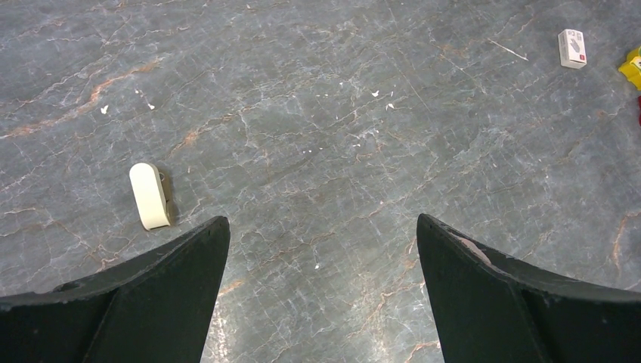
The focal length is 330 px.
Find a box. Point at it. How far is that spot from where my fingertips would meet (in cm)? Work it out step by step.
Where the fingertips would meet: pixel (321, 223), depth: about 14.9 cm
Box: pixel (571, 37), depth: about 48.9 cm
Forward = object depth - fingertip depth = 48.9 - 14.9 = 34.0 cm
Right of the fingertips: about 37.3 cm
Down from the fingertips: about -23.8 cm
Distance = sqrt(forward^2 + right^2 + down^2) = sqrt(34.0^2 + 37.3^2 + (-23.8)^2) = 55.8 cm
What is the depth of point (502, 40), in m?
0.483
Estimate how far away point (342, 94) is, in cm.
41.1
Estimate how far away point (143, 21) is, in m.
0.386
